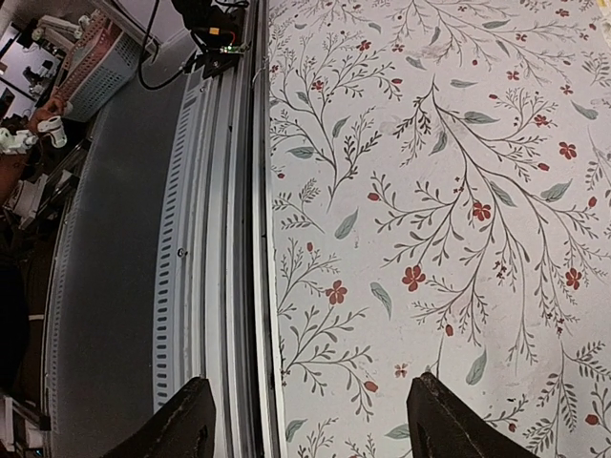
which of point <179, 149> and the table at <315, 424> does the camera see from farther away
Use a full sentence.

Seen from the camera, of point <179, 149> and the table at <315, 424> the further one is point <179, 149>.

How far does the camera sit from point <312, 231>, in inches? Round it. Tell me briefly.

The camera sees point <312, 231> at a depth of 11 inches.

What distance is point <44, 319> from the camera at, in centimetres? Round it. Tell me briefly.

The depth of point <44, 319> is 53 centimetres.

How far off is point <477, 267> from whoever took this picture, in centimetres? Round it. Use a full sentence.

Relative to the camera, point <477, 267> sits at a depth of 21 centimetres.

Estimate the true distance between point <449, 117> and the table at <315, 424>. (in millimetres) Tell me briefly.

Point <449, 117> and the table at <315, 424> are 284 millimetres apart.

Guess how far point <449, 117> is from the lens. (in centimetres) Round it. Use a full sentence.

In this image, the depth of point <449, 117> is roughly 26 centimetres.

